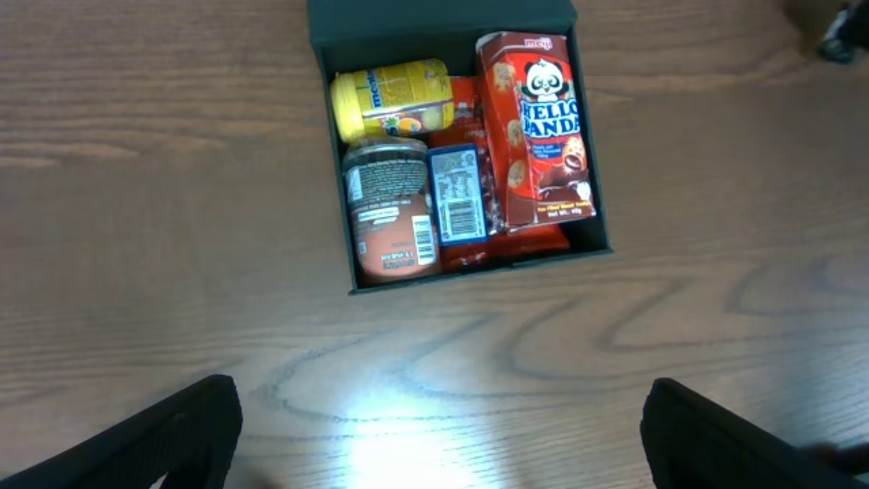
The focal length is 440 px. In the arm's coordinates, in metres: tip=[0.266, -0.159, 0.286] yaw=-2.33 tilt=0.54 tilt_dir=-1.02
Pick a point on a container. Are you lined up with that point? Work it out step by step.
Container: at (394, 99)
Spot straight below the gripper: (385, 302)
Error right in the picture: about 0.002 m
Error up in the picture: about 0.156 m
Picture right, in the arm's axes = (cos(yaw), sin(yaw)) = (cos(-2.33), sin(-2.33)) = (-0.688, -0.725)
Picture up, in the arm's axes = (-sin(yaw), cos(yaw)) = (0.725, -0.688)
Move = error right * picture right + error up * picture up = 0.002 * (-0.688, -0.725) + 0.156 * (0.725, -0.688) = (0.112, -0.109) m
New position = tip + move = (0.266, -0.159) + (0.112, -0.109) = (0.378, -0.268) m
Distance to move = sqrt(0.112^2 + (-0.109)^2) = 0.156 m
Lined up (within 0.02 m)? 0.156 >= 0.02, so no
